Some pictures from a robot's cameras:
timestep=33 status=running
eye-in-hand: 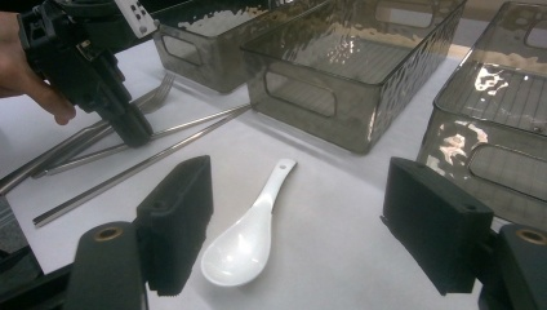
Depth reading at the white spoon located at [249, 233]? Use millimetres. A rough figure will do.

211

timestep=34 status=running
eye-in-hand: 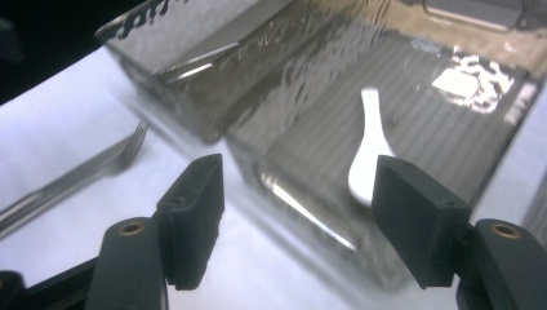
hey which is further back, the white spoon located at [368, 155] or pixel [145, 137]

pixel [145, 137]

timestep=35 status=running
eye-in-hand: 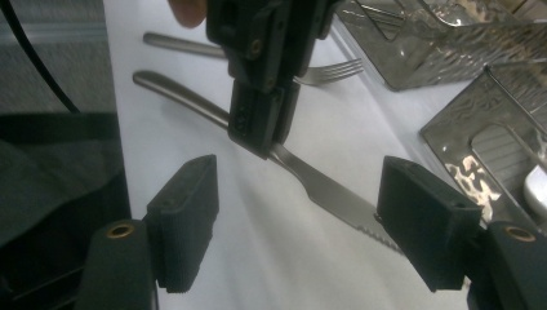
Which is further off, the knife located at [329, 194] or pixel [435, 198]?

knife located at [329, 194]

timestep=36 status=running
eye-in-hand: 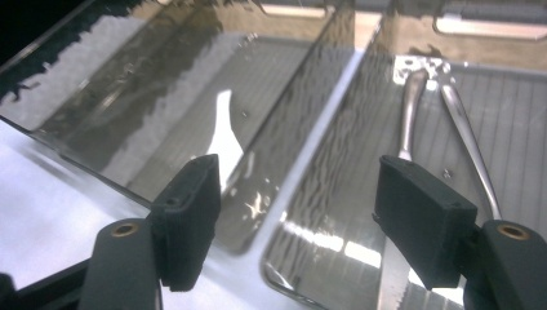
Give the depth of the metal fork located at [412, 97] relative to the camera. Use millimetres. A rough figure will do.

259

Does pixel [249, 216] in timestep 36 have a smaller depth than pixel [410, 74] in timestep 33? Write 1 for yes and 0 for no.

1

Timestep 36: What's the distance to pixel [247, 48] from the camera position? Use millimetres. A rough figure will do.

361

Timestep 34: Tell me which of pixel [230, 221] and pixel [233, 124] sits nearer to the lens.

pixel [230, 221]

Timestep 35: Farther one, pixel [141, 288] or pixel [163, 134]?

pixel [163, 134]

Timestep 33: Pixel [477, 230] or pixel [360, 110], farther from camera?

pixel [360, 110]

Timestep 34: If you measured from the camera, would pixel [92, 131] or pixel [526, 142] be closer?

pixel [526, 142]

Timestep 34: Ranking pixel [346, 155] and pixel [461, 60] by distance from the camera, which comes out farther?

pixel [461, 60]

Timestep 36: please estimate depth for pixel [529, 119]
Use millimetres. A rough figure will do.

224

